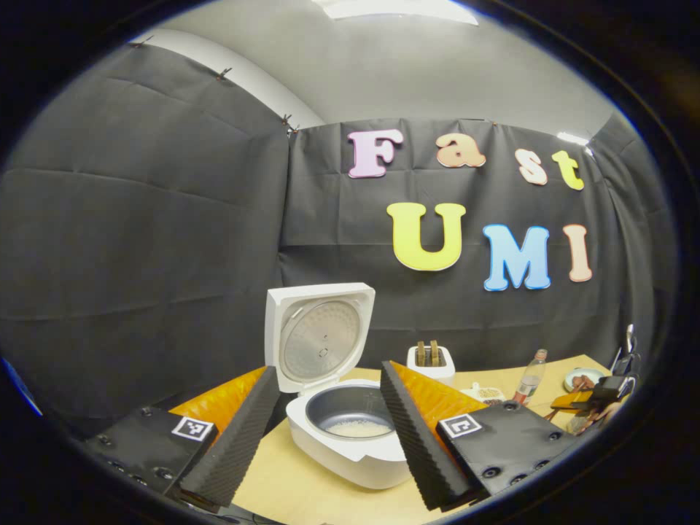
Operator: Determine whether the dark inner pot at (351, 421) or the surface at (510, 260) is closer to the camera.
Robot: The dark inner pot at (351, 421).
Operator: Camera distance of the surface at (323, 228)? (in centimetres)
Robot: 105.0 cm.
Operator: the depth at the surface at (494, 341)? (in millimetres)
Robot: 800 mm.
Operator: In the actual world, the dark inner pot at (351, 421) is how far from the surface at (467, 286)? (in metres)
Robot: 0.729 m.
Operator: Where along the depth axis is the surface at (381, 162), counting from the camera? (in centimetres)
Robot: 105.9 cm.
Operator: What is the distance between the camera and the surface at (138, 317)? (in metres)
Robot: 0.425 m.
